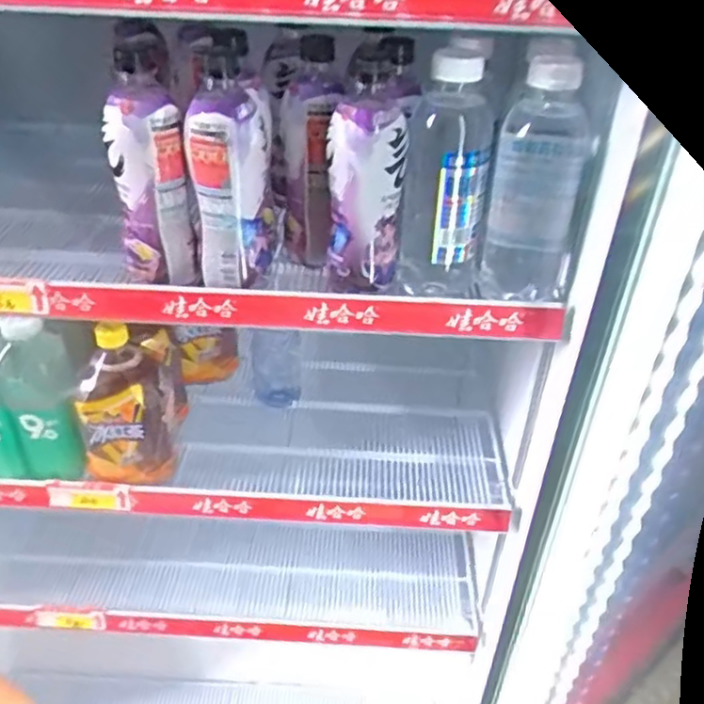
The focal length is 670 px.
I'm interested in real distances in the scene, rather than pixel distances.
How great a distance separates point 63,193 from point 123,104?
1.139 feet

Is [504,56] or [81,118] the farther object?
[81,118]

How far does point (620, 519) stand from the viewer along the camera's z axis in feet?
2.016

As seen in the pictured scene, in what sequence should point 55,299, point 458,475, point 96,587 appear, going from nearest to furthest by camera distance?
point 55,299 < point 458,475 < point 96,587

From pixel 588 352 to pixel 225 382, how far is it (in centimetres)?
51.8

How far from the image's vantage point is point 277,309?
589mm

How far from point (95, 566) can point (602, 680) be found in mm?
1043

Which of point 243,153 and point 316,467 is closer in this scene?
point 243,153

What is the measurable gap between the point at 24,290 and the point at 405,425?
0.510m

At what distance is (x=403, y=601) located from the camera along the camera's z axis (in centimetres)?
104.1

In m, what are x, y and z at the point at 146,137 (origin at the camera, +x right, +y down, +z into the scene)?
(-0.166, -0.173, 0.536)

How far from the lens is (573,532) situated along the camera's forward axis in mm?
627

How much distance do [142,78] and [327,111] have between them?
0.492 ft

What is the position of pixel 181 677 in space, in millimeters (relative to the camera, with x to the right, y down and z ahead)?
(-310, 590, 1206)

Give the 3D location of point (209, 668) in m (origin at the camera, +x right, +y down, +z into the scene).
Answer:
(-0.261, 0.580, 1.218)

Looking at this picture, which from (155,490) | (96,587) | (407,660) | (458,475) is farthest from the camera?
(407,660)

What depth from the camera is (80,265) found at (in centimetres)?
69.3

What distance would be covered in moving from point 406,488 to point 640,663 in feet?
3.104

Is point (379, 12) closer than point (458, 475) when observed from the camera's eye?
Yes

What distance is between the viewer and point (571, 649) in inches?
29.20

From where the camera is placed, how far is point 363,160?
53.1 centimetres

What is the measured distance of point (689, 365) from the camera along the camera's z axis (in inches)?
20.10

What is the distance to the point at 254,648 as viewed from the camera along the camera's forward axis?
1.233 meters
